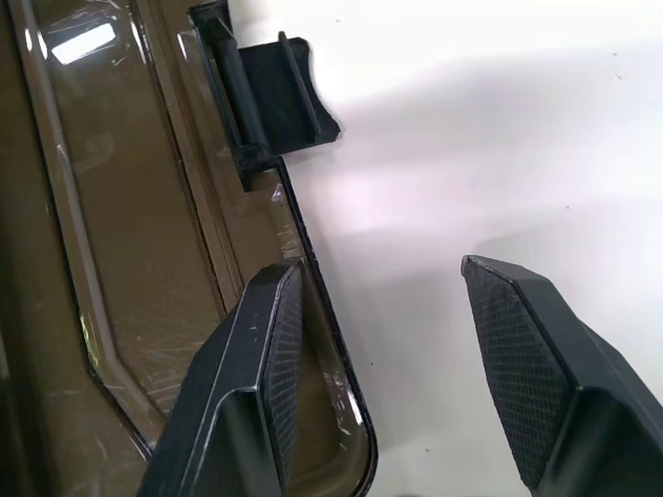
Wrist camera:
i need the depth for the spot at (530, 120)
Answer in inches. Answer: 4.7in.
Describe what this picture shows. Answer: Two dark gripper fingers reach in from the bottom, over a shiny brown plastic case-like object with a black latch-like part on its edge, on a white surface.
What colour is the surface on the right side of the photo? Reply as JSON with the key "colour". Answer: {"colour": "white"}
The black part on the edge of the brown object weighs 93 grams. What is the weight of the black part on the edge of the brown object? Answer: 93 grams
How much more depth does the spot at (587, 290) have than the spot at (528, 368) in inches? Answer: Estimated 1.5in.
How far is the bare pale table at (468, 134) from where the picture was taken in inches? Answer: Depth: 4.6in.
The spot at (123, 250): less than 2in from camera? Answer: no
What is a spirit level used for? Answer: It is used to check whether a surface is level or upright.
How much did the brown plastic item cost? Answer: Can't tell from the photo.
